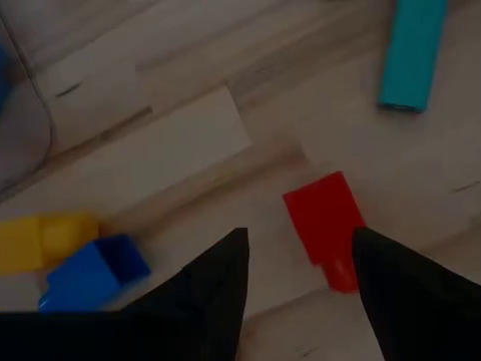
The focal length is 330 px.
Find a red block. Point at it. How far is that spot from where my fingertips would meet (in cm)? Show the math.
Where the fingertips would meet: pixel (303, 240), depth ≈ 11.0 cm
Red block: pixel (324, 229), depth ≈ 15.7 cm
Ahead = object depth − fingertip depth = 15.7 − 11.0 = 4.7 cm
Right of the fingertips ≈ 1.4 cm
Down from the fingertips ≈ 0.3 cm
Straight-line distance = √(ahead² + right² + down²) = √(4.7² + 1.4² + 0.3²) = 4.9 cm
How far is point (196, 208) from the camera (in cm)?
20.2
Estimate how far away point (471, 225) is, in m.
0.175
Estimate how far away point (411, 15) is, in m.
0.170
